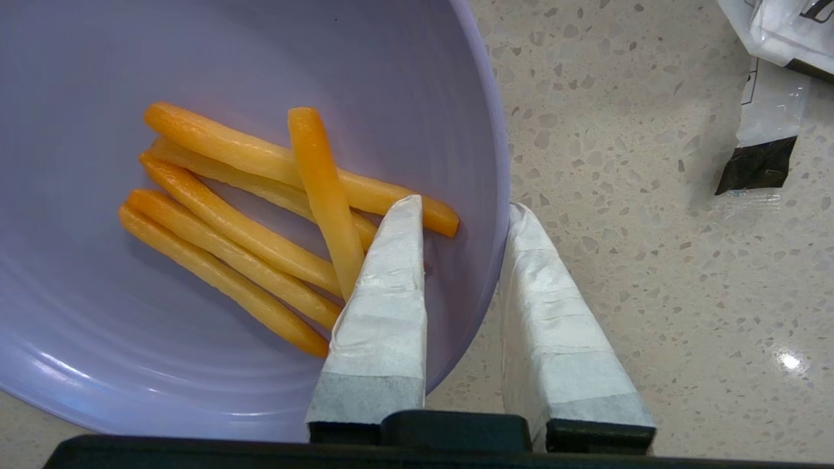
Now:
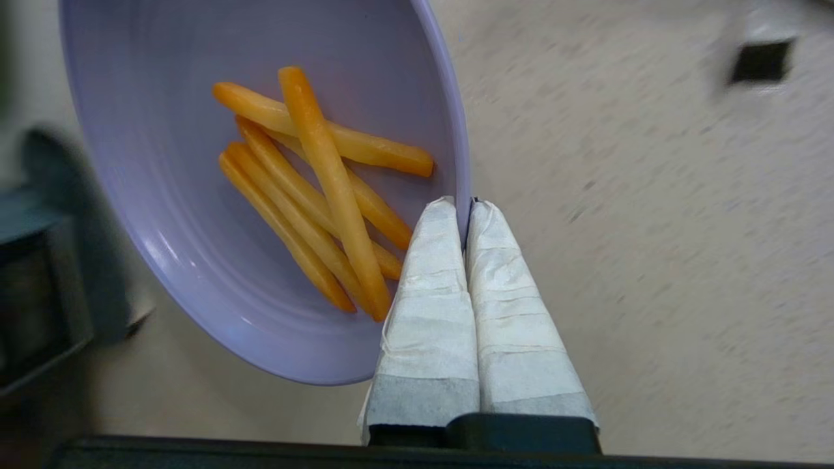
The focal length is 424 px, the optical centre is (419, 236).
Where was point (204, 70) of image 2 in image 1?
out of view
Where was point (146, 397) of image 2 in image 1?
out of view
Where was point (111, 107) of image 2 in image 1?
out of view
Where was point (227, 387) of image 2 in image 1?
out of view
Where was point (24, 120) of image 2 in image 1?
out of view
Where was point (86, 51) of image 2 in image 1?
out of view
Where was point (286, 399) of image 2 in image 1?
out of view
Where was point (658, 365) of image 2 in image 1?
out of view
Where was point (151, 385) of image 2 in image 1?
out of view
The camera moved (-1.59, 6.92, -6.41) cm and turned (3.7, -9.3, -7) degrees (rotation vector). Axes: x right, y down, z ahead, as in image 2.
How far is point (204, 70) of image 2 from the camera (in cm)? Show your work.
Same point in image 1: out of view, so can't triangulate
Estimated depth ≈ 19.6 cm
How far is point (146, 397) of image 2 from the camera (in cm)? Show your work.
Same point in image 1: out of view, so can't triangulate
Estimated depth ≈ 33.5 cm
